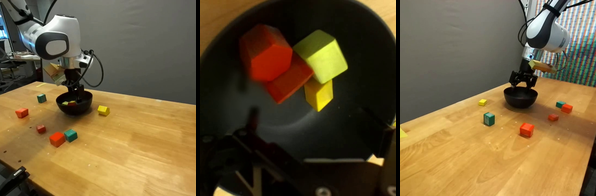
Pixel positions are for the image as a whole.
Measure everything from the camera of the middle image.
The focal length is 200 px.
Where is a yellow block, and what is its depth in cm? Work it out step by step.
Position in the image: (321, 95)
Edges: (305, 94), (333, 93)
Apparent size = √((333 − 305)² + (94 − 93)²) = 28 px
Physical size ≈ 2.7 cm
Depth = focal length × physical size ÷ apparent size = 200 × 2.7 ÷ 28 = 19.3 cm
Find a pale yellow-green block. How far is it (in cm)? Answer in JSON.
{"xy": [327, 61], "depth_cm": 16.3}
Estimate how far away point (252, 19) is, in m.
0.134
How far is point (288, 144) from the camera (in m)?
0.215
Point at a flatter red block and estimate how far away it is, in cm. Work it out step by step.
Position in the image: (290, 79)
Edges: (271, 95), (304, 62)
Apparent size = √((304 − 271)² + (95 − 62)²) = 47 px
Physical size ≈ 3.9 cm
Depth = focal length × physical size ÷ apparent size = 200 × 3.9 ÷ 47 = 16.6 cm
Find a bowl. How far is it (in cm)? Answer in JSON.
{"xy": [375, 54], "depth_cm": 16.1}
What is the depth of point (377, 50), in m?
0.157
